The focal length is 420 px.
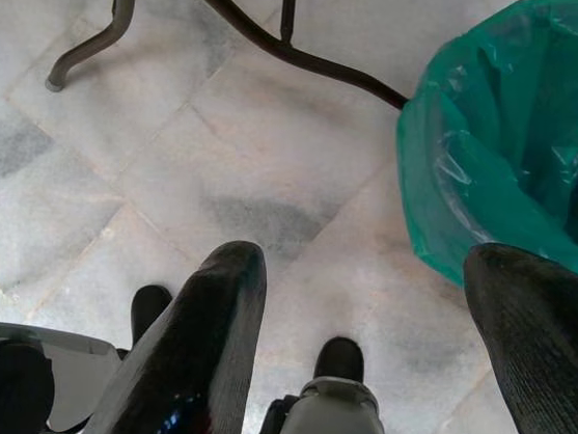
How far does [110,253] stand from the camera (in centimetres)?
67.5

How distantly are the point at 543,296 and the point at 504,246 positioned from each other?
23 millimetres

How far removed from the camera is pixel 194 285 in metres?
0.074

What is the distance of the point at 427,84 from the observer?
403 mm

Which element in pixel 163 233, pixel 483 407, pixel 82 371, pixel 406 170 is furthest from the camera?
pixel 163 233

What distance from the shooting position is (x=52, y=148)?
2.382ft

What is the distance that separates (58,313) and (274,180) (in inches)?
15.77

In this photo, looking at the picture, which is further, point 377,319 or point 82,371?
point 377,319

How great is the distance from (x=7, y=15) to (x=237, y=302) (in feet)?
3.163

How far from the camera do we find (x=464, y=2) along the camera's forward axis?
2.281ft

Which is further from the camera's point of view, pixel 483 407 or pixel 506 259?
pixel 483 407

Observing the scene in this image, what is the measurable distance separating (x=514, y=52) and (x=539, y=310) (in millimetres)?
407

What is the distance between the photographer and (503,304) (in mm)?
80

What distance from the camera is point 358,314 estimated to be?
618mm

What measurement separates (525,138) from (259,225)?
38.3cm

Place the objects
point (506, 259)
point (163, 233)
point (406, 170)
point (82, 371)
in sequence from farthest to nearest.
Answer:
point (163, 233)
point (406, 170)
point (82, 371)
point (506, 259)

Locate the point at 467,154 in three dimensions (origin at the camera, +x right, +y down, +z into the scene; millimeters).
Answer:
(161, -56, 373)

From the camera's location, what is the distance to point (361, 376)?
58.8 cm

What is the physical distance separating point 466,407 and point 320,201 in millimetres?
366

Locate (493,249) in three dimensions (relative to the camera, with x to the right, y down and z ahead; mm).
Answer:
(45, 7, 90)

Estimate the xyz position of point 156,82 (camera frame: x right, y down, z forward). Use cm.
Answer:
(-22.7, -22.9, 72.5)

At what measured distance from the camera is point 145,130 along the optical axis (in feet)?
2.330

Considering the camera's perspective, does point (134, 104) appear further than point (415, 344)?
Yes
